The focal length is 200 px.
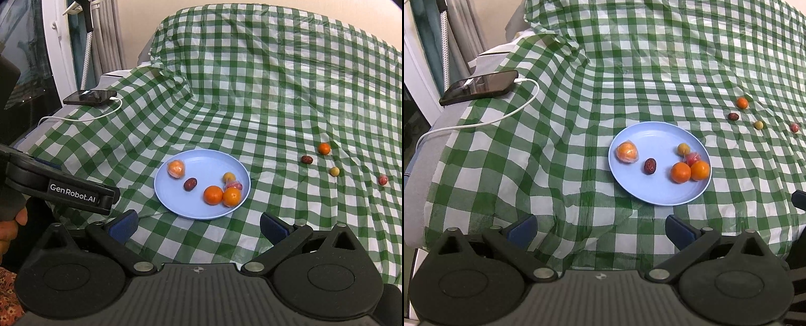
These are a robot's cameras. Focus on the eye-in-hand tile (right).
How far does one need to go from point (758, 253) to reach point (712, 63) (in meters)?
0.672

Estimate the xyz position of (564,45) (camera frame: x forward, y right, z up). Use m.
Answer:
(0.465, -0.110, 0.328)

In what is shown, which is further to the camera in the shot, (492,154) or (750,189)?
(750,189)

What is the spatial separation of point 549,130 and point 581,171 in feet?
0.310

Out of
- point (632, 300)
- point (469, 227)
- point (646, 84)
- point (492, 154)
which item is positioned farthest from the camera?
point (646, 84)

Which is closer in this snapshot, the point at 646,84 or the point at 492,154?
the point at 492,154

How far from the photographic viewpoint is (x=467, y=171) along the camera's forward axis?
19.6 centimetres

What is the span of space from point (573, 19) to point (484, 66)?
328mm

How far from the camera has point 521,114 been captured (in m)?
0.302

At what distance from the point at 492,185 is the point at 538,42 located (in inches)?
15.82

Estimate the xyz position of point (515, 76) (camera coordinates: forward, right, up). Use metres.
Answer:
(0.298, -0.159, 0.155)

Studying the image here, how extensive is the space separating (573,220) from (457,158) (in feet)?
0.632

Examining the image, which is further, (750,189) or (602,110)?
(602,110)

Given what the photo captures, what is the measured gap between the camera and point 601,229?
0.282 meters

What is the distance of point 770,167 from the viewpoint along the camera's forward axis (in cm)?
33.6

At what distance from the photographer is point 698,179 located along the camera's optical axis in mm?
320

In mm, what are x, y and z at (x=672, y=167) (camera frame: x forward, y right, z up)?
(336, 119, -8)

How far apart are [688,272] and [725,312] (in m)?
0.023

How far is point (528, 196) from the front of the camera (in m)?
0.257

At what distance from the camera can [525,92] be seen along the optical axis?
33.0 cm

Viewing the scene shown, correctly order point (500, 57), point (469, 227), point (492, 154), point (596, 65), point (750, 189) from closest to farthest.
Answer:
point (469, 227), point (492, 154), point (750, 189), point (500, 57), point (596, 65)

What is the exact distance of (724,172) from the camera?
346 millimetres

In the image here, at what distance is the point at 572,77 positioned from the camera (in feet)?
1.649
